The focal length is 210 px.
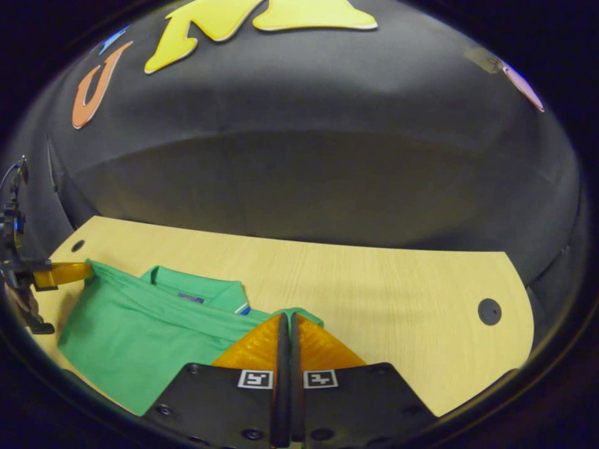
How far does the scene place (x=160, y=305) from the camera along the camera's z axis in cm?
18.2

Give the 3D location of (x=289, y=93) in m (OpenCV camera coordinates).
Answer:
(-0.008, -0.159, 0.170)

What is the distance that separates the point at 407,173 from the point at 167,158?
0.33 m

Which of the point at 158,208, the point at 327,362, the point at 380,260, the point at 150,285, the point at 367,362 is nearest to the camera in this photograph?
the point at 327,362

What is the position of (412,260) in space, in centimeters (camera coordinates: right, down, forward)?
(17.3, 6.0, 26.5)

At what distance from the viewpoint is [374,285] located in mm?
230

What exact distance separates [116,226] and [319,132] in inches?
20.46

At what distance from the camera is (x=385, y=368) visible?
5.8 centimetres

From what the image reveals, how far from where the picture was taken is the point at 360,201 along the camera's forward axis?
0.25 metres

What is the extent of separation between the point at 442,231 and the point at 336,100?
0.859ft

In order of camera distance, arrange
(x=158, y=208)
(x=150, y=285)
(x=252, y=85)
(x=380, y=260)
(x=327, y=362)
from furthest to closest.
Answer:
(x=158, y=208)
(x=380, y=260)
(x=150, y=285)
(x=252, y=85)
(x=327, y=362)

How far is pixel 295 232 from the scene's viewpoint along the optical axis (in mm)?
306

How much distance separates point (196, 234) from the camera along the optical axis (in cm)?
32.5

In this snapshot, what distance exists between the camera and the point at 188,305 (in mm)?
188

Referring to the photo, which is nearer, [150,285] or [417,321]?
[417,321]

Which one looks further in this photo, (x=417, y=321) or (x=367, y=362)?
(x=417, y=321)

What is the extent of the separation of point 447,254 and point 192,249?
1.406 ft

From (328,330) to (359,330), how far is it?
0.03 metres

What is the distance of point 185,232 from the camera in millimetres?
332

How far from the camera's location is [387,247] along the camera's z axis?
301mm

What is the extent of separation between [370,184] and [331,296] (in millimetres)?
160

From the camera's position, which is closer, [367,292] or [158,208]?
[367,292]

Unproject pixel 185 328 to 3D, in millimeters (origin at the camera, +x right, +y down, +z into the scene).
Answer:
(-125, 131, 167)
